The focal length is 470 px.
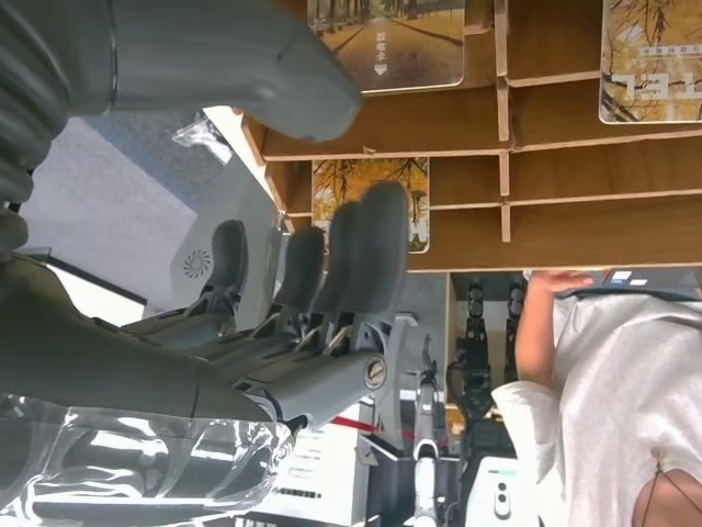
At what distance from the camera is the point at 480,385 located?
205.9cm

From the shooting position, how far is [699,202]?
0.204 m

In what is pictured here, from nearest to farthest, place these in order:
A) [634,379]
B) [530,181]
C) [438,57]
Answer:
1. [438,57]
2. [530,181]
3. [634,379]

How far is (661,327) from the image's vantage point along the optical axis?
90.2cm

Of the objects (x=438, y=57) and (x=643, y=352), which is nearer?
(x=438, y=57)

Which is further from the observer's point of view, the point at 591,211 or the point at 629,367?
the point at 629,367

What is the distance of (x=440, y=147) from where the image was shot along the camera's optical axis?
0.191 m

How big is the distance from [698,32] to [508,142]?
65 millimetres

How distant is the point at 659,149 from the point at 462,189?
79 millimetres

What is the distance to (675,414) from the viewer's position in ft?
2.781

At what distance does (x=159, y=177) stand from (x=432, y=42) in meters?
1.920

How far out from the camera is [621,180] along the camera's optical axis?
191 millimetres

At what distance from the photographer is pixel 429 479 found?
6.219 feet

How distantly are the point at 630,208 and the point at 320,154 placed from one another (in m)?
0.140

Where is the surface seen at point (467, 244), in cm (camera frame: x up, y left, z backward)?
(0.9, -5.6, -22.6)

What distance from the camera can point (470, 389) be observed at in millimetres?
2088

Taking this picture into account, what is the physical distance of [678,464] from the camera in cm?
82.1

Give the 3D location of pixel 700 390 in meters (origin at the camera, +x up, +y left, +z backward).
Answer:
(-0.226, -0.623, -0.836)

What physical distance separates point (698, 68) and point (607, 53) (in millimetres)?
27

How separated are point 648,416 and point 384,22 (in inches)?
37.90

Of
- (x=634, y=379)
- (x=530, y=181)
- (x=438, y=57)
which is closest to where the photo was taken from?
(x=438, y=57)

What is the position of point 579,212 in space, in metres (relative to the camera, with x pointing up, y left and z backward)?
(0.023, -0.105, -0.217)

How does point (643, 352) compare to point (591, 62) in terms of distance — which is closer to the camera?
point (591, 62)
